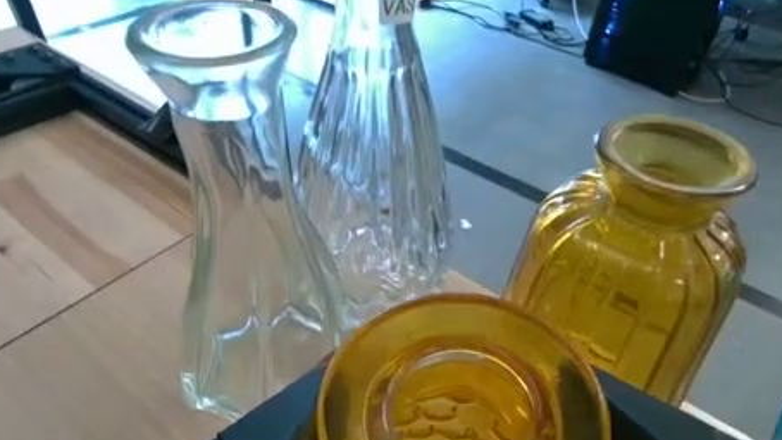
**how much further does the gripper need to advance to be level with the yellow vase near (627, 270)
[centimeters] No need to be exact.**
That'd be 4cm.

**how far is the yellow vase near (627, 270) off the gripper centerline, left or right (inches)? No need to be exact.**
About 2in to the right, I think.

